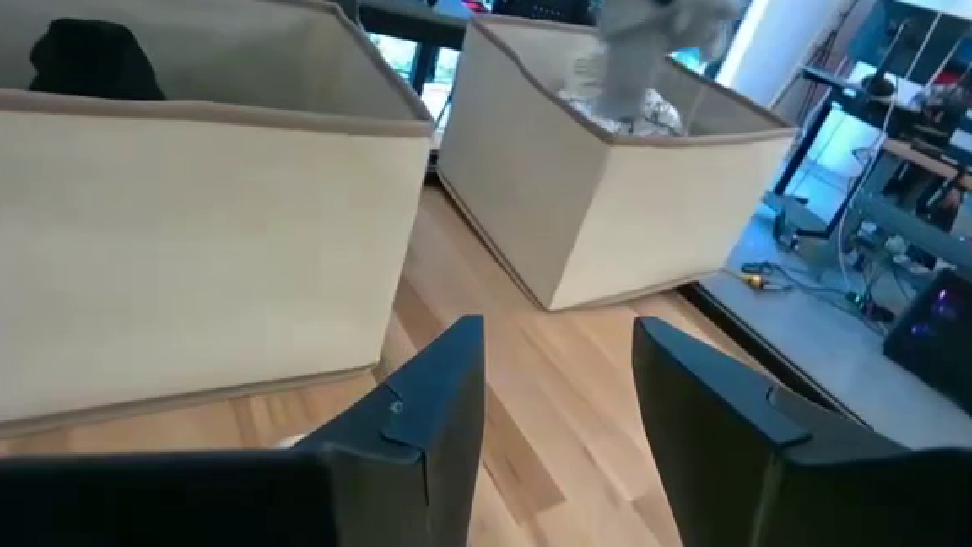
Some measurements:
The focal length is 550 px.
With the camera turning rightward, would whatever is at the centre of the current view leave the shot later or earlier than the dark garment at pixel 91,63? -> later
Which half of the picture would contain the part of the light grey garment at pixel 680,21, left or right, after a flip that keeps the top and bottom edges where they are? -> left
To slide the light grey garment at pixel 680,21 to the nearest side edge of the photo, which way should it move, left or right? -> right
